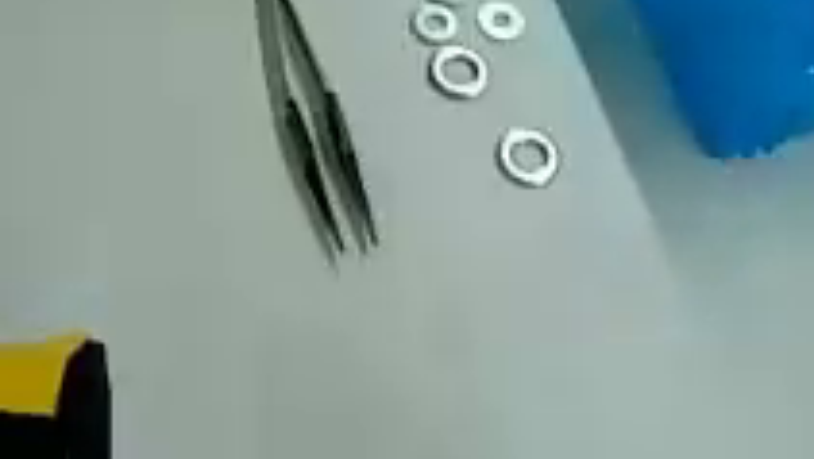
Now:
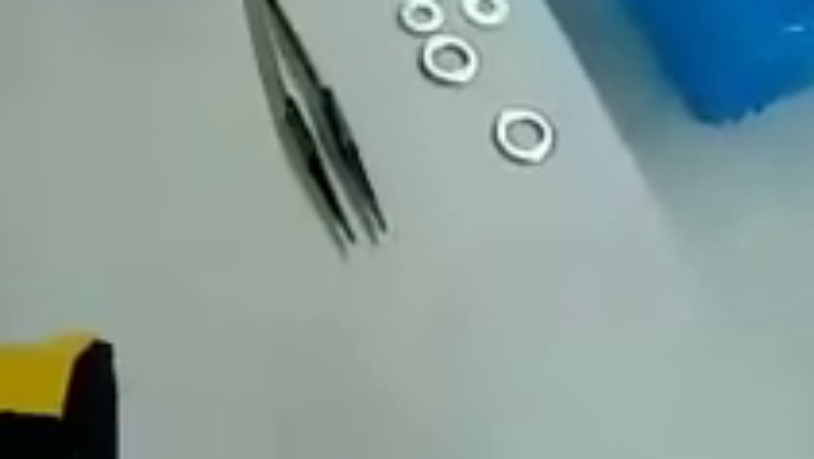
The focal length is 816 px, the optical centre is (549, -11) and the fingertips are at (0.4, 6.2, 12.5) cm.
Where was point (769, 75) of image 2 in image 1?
[784, 114]
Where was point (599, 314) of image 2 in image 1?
[591, 346]
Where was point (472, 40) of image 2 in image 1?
[484, 53]
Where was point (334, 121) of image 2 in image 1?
[336, 127]
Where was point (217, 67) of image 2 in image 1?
[222, 62]
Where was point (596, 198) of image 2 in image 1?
[598, 226]
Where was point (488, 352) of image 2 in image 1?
[474, 377]
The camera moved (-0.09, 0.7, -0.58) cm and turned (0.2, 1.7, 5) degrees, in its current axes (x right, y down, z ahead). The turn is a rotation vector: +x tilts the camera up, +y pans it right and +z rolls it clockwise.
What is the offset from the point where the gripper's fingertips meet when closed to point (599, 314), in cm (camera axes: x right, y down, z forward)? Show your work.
In image 1: (591, 346)
Lens distortion: too large to triangulate
Estimated depth ≈ 21.3 cm
Right of the camera ≈ 1.4 cm
Down from the camera ≈ 9.0 cm
From the fingertips = (right, down, depth) - fingertips = (1.4, 9.0, 21.3) - (0.4, 6.2, 12.5) = (1.0, 2.8, 8.8) cm
If I closed now, would that point be between the fingertips? no
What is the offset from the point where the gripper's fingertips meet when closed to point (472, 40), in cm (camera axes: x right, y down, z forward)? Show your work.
In image 1: (484, 53)
Lens distortion: small
Corrected for the turn = (484, 53) rotated by (-0.2, -1.7, -5) degrees = (466, 63)
Shift in y = 63 - 40 = 23 px
Pixels from centre = 63 - (-11) = 74 px
Depth = (focal length · move down - pixels from centre · move ahead) / shift = (816 · 0.7 - 74 · (-0.58)) / 23 = (571.2 - (-42.92)) / 23 = 614.12 / 23 = 26.7 cm
Right of the camera = (x - centre x) · depth / focal length = (472 - 549) · 26.7 / 816 = -2.5 cm
Down from the camera = (y - centre y) · depth / focal length = (40 - (-11)) · 26.7 / 816 = 1.7 cm
From the fingertips = (right, down, depth) - fingertips = (-2.5, 1.7, 26.7) - (0.4, 6.2, 12.5) = (-2.9, -4.5, 14.2) cm
If I closed now, would that point be between the fingertips? no
